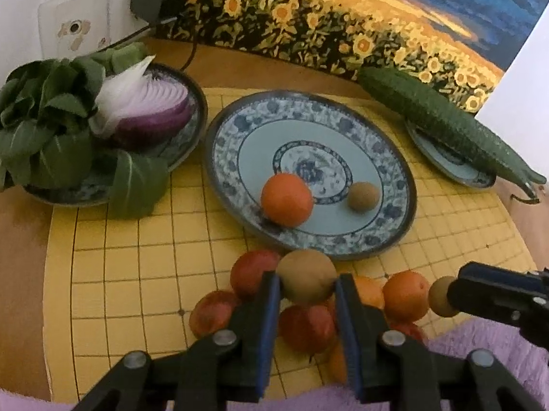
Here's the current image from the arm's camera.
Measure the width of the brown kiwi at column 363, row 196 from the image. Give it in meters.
I'd estimate 0.026 meters.
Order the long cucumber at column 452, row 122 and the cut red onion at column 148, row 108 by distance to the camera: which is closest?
Closer: the cut red onion
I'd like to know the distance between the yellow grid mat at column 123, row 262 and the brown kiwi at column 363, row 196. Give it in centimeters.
~17.3 centimeters
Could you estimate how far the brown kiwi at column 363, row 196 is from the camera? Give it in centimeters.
Maybe 21.6 centimeters.
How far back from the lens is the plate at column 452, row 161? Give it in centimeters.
32.6 centimeters, roughly.
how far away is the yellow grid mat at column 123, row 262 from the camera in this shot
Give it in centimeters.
The depth is 15.5 centimeters.
